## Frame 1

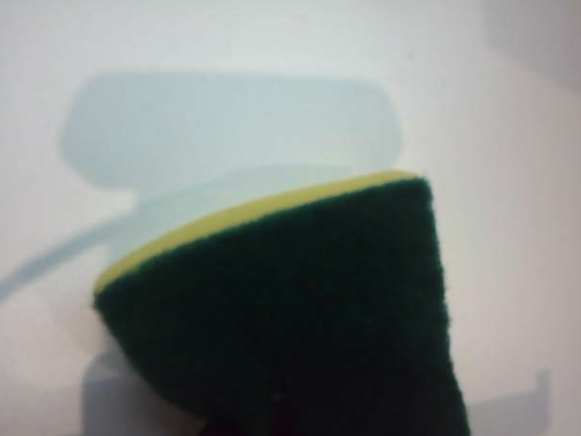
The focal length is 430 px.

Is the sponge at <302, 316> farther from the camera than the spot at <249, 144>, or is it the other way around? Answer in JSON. {"answer": "spot at <249, 144>"}
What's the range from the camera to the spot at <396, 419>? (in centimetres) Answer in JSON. {"answer_cm": 9.1}
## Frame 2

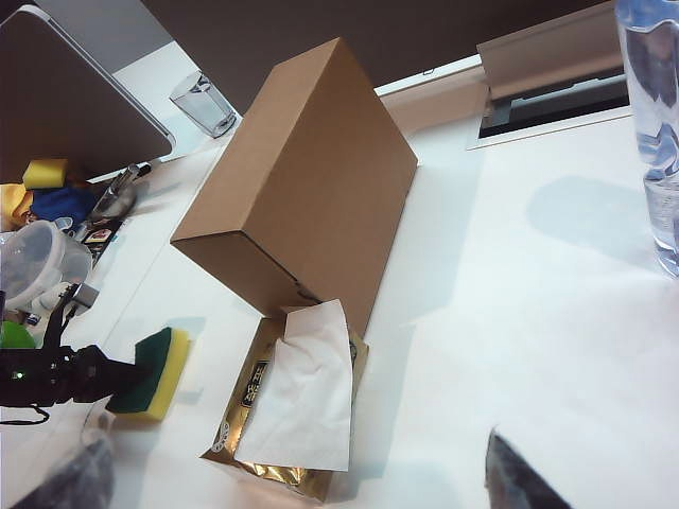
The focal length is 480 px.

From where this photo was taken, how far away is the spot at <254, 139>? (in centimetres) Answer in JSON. {"answer_cm": 42.9}
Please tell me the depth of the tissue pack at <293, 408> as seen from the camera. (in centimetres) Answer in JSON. {"answer_cm": 37.7}
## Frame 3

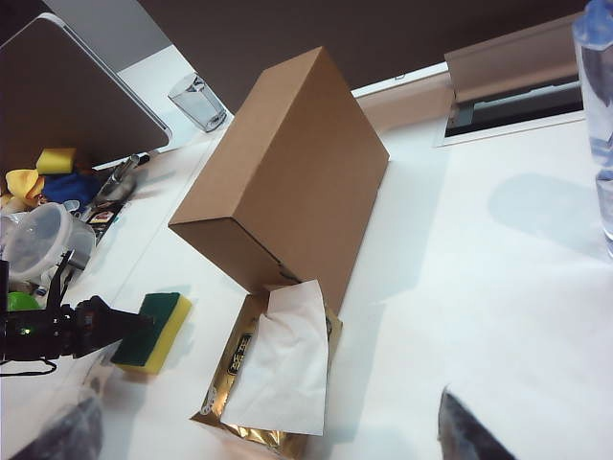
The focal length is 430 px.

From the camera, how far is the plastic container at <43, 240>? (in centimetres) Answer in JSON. {"answer_cm": 90.9}
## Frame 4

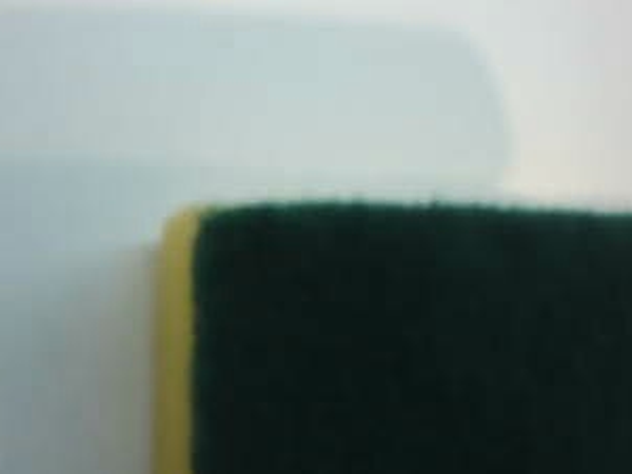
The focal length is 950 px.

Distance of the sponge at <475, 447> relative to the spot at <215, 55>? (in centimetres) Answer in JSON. {"answer_cm": 6.0}
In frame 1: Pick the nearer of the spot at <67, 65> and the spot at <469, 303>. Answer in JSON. {"answer": "spot at <67, 65>"}
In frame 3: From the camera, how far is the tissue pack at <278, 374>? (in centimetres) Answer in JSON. {"answer_cm": 37.9}
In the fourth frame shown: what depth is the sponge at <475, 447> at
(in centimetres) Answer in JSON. {"answer_cm": 9.5}
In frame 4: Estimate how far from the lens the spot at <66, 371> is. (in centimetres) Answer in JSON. {"answer_cm": 11.5}
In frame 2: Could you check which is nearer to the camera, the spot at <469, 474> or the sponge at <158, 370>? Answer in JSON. {"answer": "spot at <469, 474>"}
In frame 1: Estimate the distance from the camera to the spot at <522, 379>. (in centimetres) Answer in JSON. {"answer_cm": 12.6}
